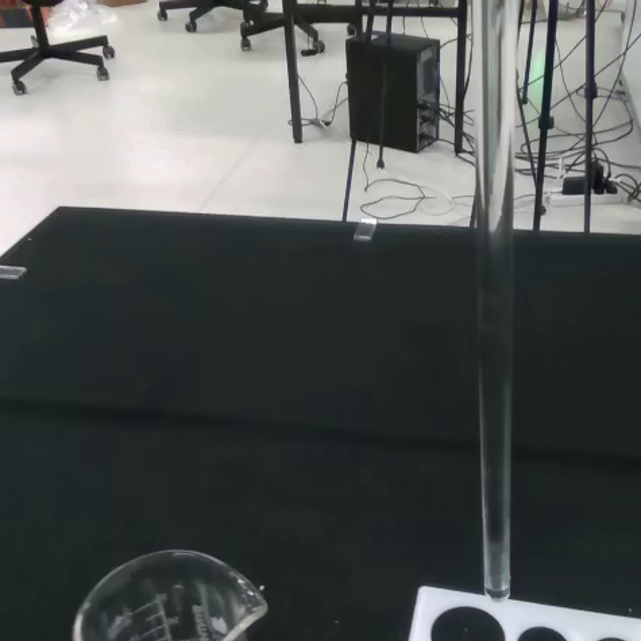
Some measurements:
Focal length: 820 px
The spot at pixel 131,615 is 0.071 m above the work surface.
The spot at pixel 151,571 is 0.088 m above the work surface.
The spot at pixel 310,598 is 0.000 m above the work surface.
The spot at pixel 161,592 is 0.075 m above the work surface.
